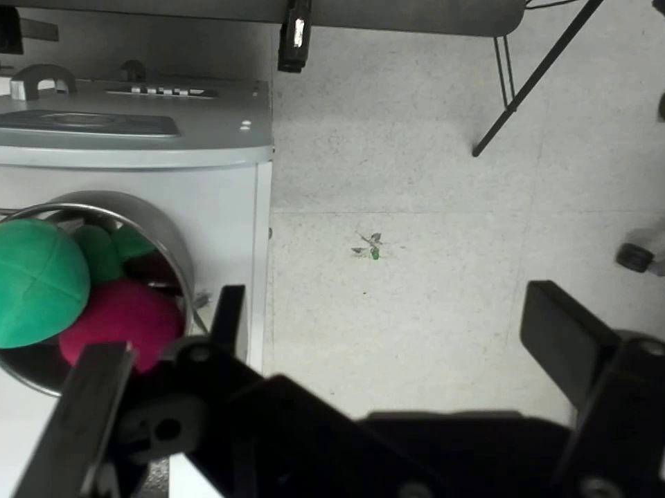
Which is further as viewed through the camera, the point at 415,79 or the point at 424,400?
the point at 424,400

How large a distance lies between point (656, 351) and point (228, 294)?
106 mm

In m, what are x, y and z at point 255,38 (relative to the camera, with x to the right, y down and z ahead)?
(-0.151, -0.416, 0.992)

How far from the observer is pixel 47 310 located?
0.22m

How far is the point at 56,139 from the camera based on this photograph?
25.5 cm

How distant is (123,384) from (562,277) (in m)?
1.25

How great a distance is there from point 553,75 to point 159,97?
2.795 ft

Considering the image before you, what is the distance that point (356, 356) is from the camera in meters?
1.24

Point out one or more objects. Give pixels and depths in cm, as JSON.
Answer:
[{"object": "pink ball", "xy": [130, 321], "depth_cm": 26.0}]

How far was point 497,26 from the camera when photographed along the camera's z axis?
401 millimetres

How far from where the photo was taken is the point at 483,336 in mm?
1241

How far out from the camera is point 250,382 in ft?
0.35

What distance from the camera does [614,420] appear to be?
90 mm

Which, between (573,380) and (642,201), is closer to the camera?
(573,380)

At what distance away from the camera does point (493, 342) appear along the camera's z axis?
1.25 metres

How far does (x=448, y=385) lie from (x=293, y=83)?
0.81m

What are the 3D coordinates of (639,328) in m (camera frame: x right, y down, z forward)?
(0.732, 0.192, 1.276)

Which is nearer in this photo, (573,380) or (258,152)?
(573,380)
